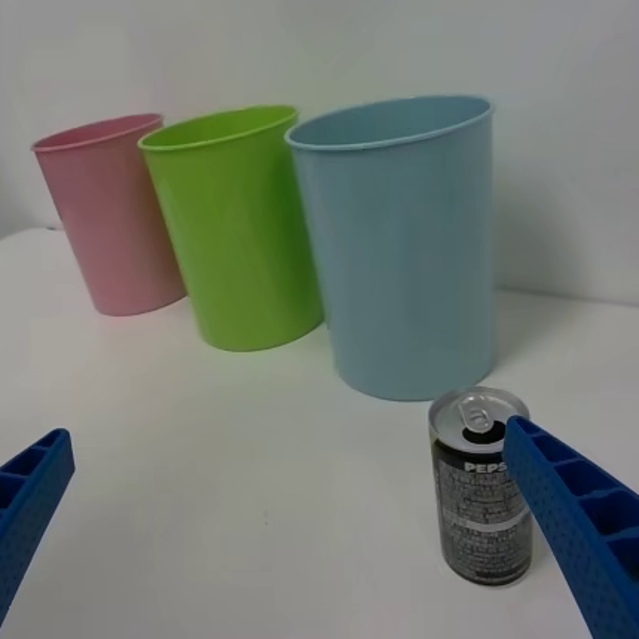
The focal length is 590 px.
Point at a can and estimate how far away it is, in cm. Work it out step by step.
Position in the image: (480, 508)
Opposite edges: (477, 387), (484, 584)
Span in pixels = √((484 − 477)² + (584 − 387)²) = 197 px
True span ≈ 11.1 cm
Depth = focal length × true span / span in pixels = 590 × 11.1 / 197 = 33.2 cm
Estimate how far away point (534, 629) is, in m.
0.301
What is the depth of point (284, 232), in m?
0.566
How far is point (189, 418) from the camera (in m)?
0.522
